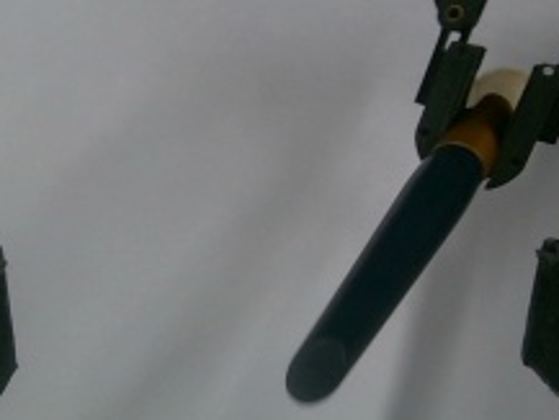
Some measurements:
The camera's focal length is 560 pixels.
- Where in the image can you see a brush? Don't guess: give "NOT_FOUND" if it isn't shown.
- column 400, row 246
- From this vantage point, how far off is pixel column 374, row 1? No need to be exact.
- The distance from the camera to pixel column 374, row 1 is 16 in.
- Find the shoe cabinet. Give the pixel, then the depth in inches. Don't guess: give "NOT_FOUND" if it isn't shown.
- NOT_FOUND
